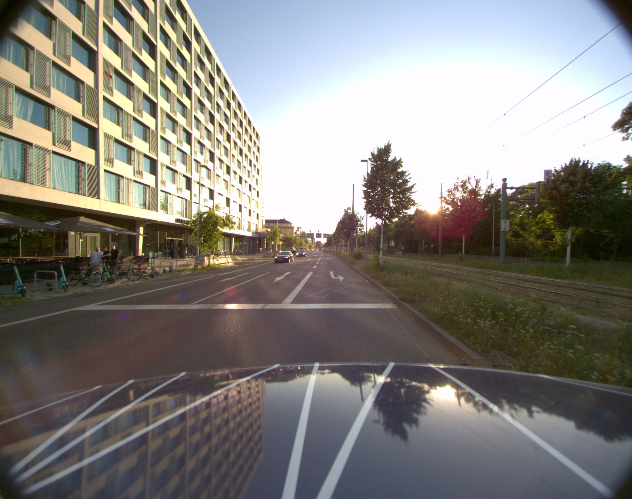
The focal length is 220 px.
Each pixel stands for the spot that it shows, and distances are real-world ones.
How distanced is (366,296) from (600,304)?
22.1 ft

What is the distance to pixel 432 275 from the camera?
38.2 feet

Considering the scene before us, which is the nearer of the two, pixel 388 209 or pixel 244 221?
pixel 388 209

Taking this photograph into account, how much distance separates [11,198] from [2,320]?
36.9 feet

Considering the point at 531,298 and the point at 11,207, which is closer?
the point at 531,298

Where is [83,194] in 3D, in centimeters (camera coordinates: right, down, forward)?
(-1650, -404, 1571)

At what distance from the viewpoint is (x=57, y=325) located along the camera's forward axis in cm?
534

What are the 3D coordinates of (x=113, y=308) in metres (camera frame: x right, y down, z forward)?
(-6.41, 1.77, 6.98)

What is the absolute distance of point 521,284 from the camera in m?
10.1

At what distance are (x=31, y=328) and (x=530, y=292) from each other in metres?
14.7

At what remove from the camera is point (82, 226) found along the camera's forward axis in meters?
13.3

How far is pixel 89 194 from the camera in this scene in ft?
52.3

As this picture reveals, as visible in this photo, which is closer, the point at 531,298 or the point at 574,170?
the point at 531,298

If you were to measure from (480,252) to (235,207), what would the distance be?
4431cm

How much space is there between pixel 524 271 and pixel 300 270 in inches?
569

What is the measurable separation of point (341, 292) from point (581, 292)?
8.74 meters

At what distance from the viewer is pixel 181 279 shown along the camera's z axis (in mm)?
13823

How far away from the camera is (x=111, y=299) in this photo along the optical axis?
27.1ft

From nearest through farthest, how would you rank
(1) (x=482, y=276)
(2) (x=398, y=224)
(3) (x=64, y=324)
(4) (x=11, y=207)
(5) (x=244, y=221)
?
1. (3) (x=64, y=324)
2. (1) (x=482, y=276)
3. (4) (x=11, y=207)
4. (2) (x=398, y=224)
5. (5) (x=244, y=221)

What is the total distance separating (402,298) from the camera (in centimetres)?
681

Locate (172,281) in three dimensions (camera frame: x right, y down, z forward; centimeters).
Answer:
(-843, 173, 1295)

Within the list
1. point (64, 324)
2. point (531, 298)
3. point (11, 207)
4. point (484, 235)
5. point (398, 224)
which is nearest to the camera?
point (64, 324)

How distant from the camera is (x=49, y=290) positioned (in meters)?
8.78
